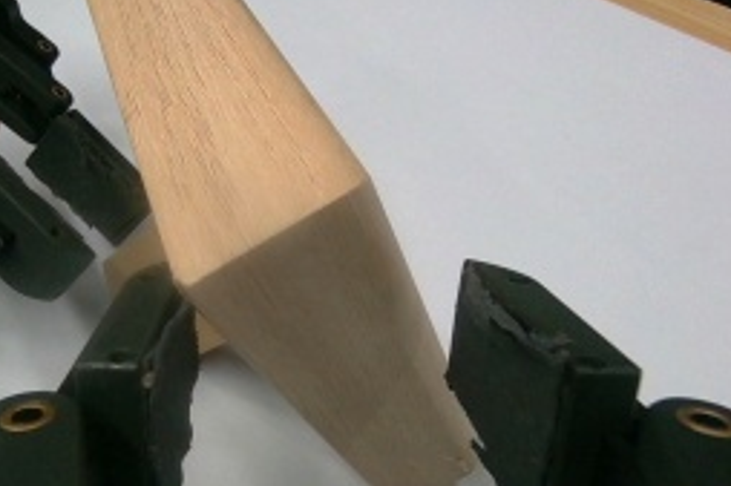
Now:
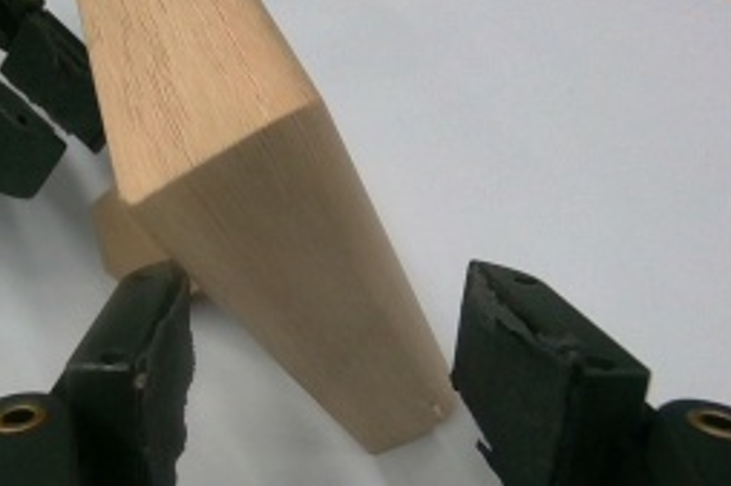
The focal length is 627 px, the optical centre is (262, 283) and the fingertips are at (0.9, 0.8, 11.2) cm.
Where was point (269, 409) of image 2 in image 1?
[289, 464]
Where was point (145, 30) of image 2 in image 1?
[184, 104]
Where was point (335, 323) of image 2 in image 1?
[374, 387]
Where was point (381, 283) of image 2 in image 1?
[419, 343]
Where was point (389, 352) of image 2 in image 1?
[422, 411]
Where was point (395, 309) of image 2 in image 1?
[429, 370]
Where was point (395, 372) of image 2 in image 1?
[425, 430]
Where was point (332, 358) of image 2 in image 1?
[362, 416]
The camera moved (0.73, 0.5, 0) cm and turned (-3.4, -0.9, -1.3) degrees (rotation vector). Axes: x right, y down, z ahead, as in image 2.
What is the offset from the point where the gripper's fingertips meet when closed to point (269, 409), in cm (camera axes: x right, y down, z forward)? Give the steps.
Same point in image 1: (289, 464)
Lens distortion: small
With the camera's turn undone = (289, 464) rotated by (3.4, 0.9, 1.3) degrees = (295, 425)
Disparity in x = 295 − 269 = 26 px
Pixels from centre = 295 − 262 = 33 px
Depth = (focal length × move right − pixels from centre × move ahead) / disparity = (627 × 0.73 − 33 × 0) / 26 = (457.71 − 0) / 26 = 457.71 / 26 = 17.6 cm
Right of the camera = (x − centre x) × depth / focal length = (269 − 262) × 17.6 / 627 = 0.2 cm
Down from the camera = (y − centre y) × depth / focal length = (409 − 283) × 17.6 / 627 = 3.5 cm
From the fingertips = (right, down, depth) − fingertips = (0.2, 3.5, 17.6) − (0.9, 0.8, 11.2) = (-0.7, 2.7, 6.4) cm
Between the fingers? no
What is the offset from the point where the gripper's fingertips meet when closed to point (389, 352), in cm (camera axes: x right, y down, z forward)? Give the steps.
Same point in image 1: (422, 411)
Lens distortion: small
With the camera's turn undone = (422, 411) rotated by (3.4, 0.9, 1.3) degrees = (428, 377)
Disparity in x = 428 − 389 = 39 px
Pixels from centre = 428 − 262 = 166 px
Depth = (focal length × move right − pixels from centre × move ahead) / disparity = (627 × 0.73 − 166 × 0) / 39 = (457.71 − 0) / 39 = 457.71 / 39 = 11.7 cm
Right of the camera = (x − centre x) × depth / focal length = (389 − 262) × 11.7 / 627 = 2.4 cm
Down from the camera = (y − centre y) × depth / focal length = (352 − 283) × 11.7 / 627 = 1.3 cm
From the fingertips = (right, down, depth) − fingertips = (2.4, 1.3, 11.7) − (0.9, 0.8, 11.2) = (1.5, 0.5, 0.5) cm
Between the fingers? yes
